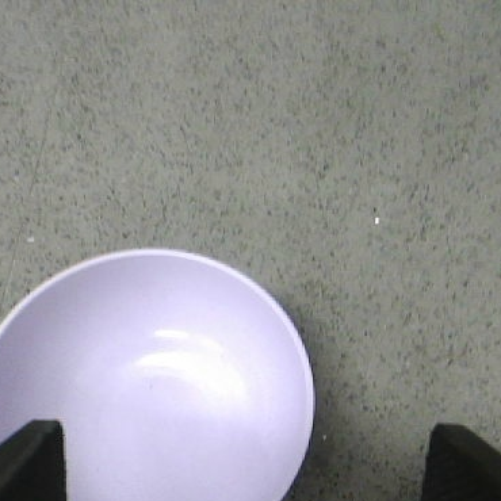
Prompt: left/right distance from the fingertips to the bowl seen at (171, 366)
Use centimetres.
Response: Left by 4 centimetres

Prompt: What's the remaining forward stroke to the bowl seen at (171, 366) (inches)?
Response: Approx. 7 inches

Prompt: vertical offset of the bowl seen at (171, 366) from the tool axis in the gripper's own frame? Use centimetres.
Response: Down by 7 centimetres

